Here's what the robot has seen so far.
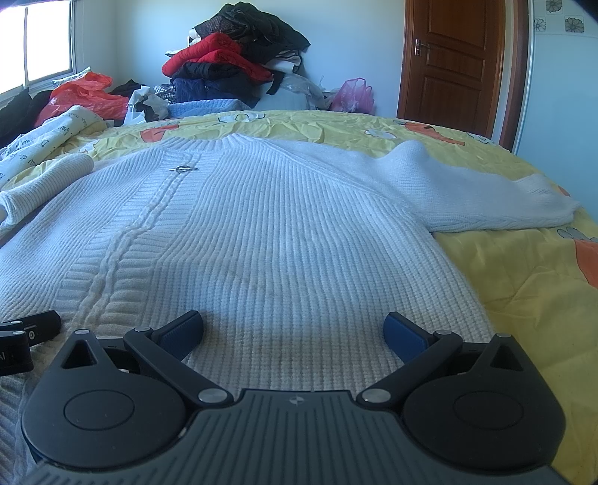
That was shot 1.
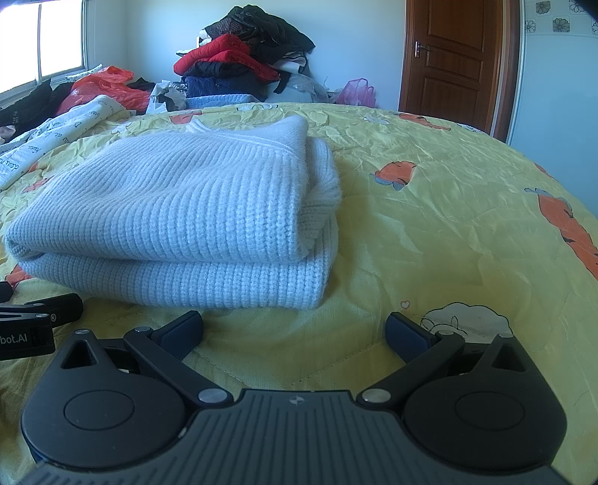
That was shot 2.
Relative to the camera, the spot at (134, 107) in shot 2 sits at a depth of 0.78 meters.
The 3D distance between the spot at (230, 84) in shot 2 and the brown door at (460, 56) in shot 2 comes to 1.89 meters.
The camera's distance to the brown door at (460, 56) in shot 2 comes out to 1.60 meters.
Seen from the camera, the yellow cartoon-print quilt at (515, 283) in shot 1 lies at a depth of 0.17 meters.
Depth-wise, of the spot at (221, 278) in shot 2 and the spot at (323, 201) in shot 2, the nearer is the spot at (221, 278) in shot 2.
